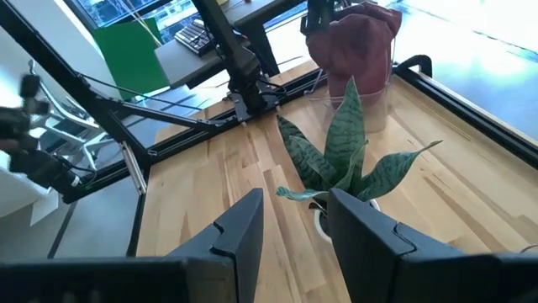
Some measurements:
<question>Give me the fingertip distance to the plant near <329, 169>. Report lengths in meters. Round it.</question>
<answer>0.25 m.</answer>
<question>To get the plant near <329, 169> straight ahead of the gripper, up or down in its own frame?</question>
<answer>Down.</answer>
